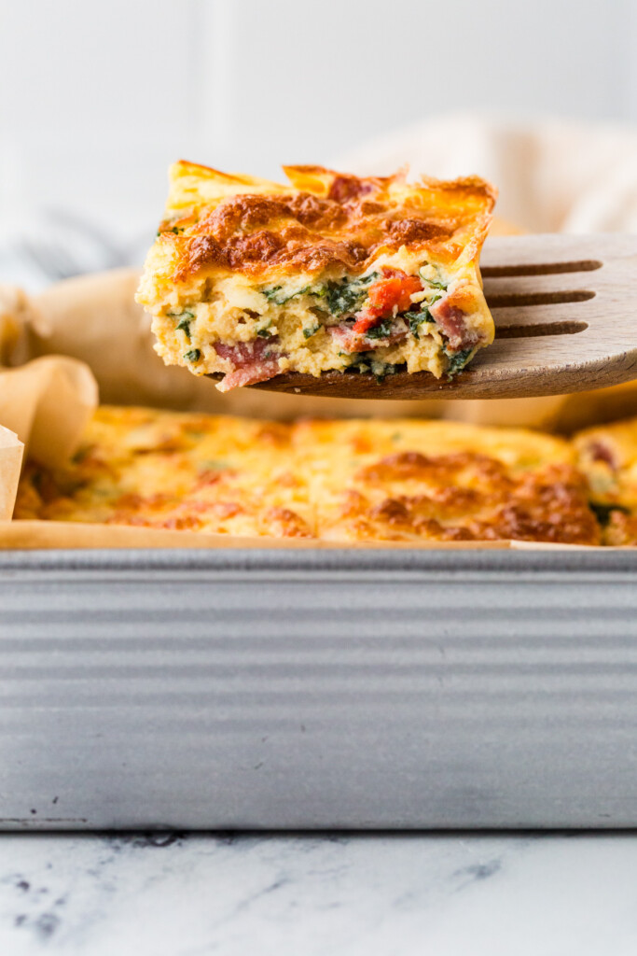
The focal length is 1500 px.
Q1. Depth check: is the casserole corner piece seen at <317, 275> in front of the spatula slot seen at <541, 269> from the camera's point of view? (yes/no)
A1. yes

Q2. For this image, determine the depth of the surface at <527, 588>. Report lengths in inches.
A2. 10.9 inches

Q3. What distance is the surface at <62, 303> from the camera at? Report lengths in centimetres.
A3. 45.5 centimetres

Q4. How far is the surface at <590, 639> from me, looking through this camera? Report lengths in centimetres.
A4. 28.2 centimetres

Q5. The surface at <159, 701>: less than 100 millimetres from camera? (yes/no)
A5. no

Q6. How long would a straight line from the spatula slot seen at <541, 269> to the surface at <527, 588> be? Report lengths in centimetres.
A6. 11.2 centimetres

